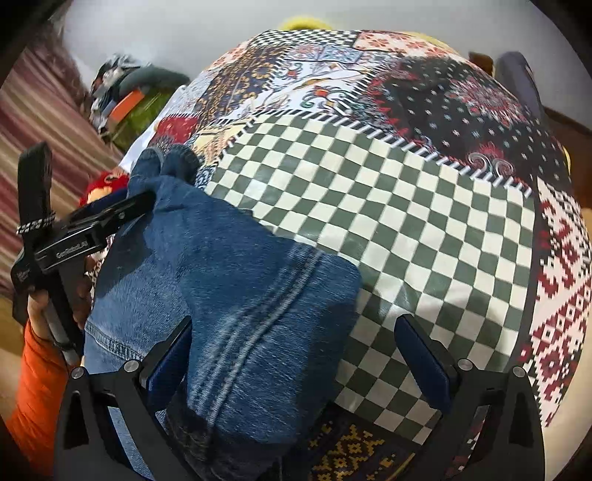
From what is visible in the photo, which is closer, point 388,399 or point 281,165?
point 388,399

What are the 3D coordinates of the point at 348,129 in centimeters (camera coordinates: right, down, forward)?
(4.2, -10.1, 16.9)

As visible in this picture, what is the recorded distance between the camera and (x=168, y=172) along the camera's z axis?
19.1cm

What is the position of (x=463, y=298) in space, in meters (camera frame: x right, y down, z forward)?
(0.098, 0.029, 0.108)

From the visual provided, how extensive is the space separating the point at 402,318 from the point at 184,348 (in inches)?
4.02

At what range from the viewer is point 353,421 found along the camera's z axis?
0.110 m

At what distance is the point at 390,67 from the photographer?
0.660 feet

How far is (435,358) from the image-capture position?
0.067 meters

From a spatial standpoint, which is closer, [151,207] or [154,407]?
[154,407]

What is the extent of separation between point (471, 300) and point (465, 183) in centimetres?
8.8

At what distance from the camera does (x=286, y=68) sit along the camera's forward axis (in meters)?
0.306

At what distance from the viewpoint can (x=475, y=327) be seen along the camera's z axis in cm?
9.7

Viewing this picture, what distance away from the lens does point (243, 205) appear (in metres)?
0.173

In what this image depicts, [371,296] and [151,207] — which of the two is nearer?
[371,296]

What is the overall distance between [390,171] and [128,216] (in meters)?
0.211

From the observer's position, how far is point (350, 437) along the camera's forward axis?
4.18 inches

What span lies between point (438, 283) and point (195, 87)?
60.4 cm
